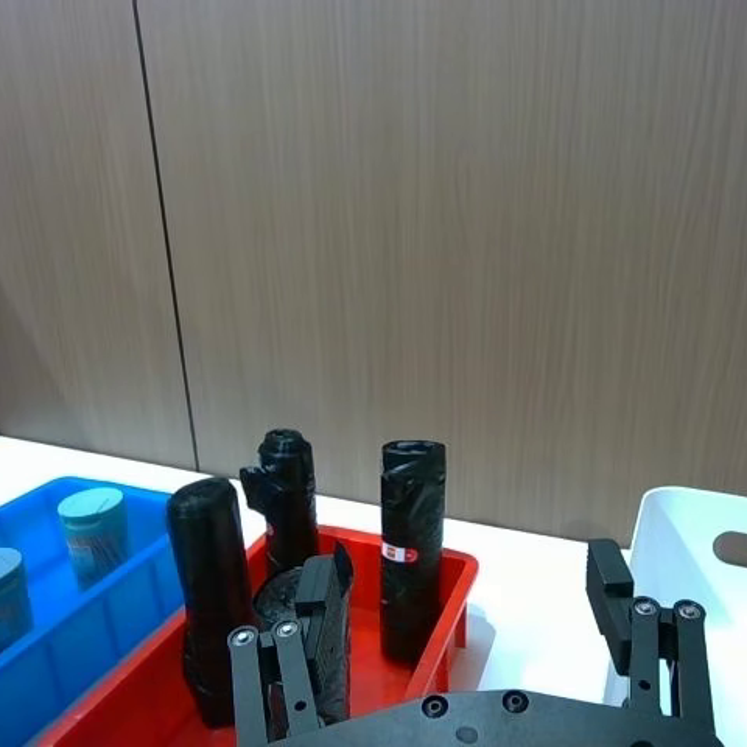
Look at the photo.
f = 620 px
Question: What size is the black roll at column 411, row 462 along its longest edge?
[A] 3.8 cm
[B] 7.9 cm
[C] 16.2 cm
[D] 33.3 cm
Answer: [C] 16.2 cm

